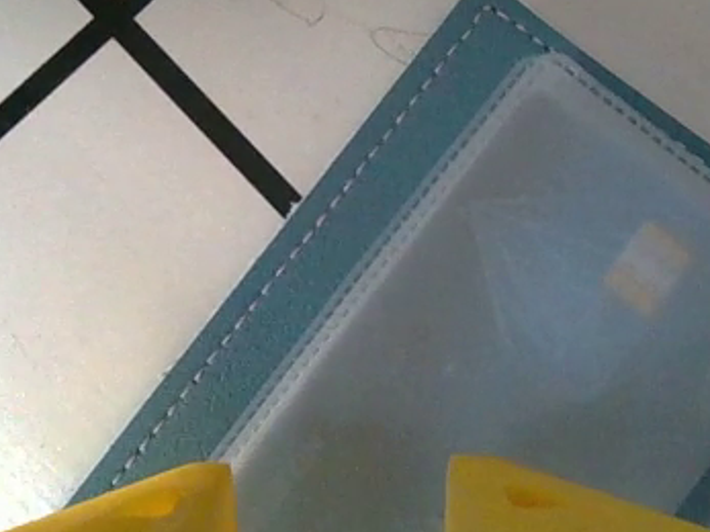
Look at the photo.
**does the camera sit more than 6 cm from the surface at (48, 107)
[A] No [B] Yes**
B

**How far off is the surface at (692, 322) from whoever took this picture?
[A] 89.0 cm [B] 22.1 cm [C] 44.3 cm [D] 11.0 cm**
D

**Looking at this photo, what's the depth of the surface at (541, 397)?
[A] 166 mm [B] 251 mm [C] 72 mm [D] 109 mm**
D

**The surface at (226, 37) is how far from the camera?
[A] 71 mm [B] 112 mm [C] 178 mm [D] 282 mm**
B

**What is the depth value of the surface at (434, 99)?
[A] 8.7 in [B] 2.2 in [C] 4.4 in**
C

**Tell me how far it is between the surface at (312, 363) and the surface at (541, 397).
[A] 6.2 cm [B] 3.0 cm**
B

